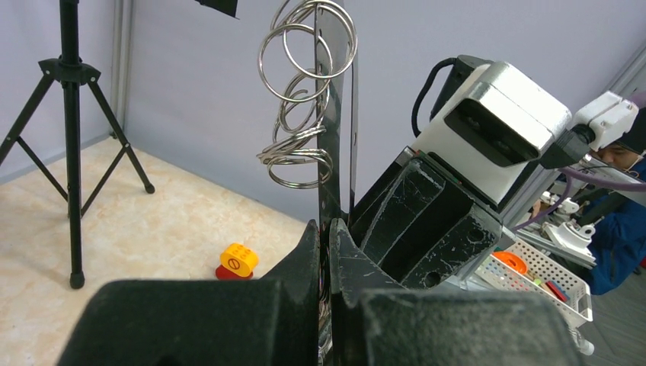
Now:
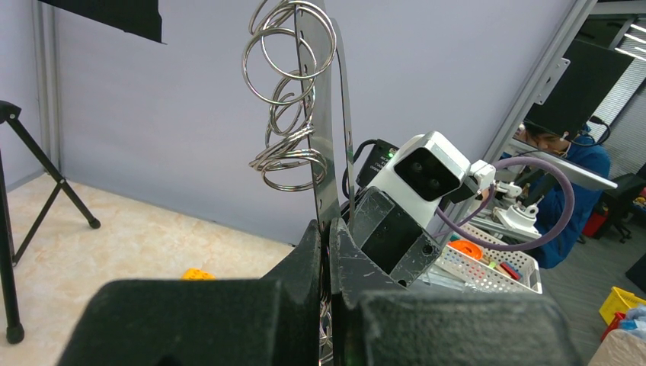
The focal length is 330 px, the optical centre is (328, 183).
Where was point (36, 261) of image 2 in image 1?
[97, 217]
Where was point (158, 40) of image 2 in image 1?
[232, 14]
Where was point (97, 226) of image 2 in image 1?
[151, 191]
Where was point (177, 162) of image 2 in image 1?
[230, 138]
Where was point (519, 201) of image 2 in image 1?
[573, 219]
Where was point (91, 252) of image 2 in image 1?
[145, 215]
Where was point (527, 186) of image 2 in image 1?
[585, 204]
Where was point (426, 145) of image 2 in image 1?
moved
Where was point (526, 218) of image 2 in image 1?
[579, 238]
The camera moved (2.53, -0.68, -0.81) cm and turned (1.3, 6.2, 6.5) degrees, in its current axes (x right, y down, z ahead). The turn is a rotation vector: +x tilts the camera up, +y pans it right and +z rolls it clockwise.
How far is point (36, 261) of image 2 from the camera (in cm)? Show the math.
Match in image 1: (97, 217)
Lens distortion: small
Corrected for the turn = (97, 217) rotated by (-1.3, -6.2, -6.5) degrees = (45, 258)
Parallax in x = 45 - 36 = 9 px, too small to triangulate
Depth ~ 58.6 cm
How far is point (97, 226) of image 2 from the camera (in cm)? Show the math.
Match in image 1: (151, 191)
Lens distortion: small
Corrected for the turn = (151, 191) rotated by (-1.3, -6.2, -6.5) degrees = (104, 223)
Parallax in x = 104 - 97 = 7 px, too small to triangulate
Depth ~ 69.4 cm
